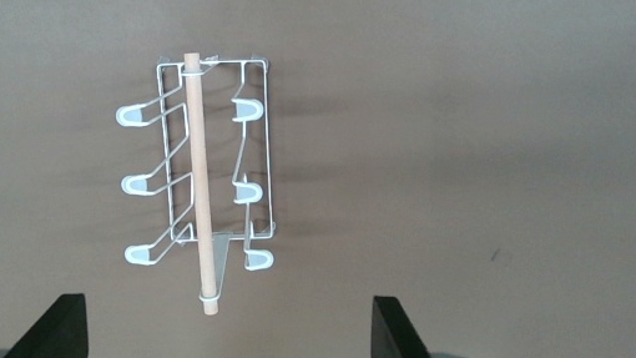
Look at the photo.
Prompt: distance gripper fingertips→the cup holder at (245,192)? Tell me briefly.
Response: It measures 296 mm.

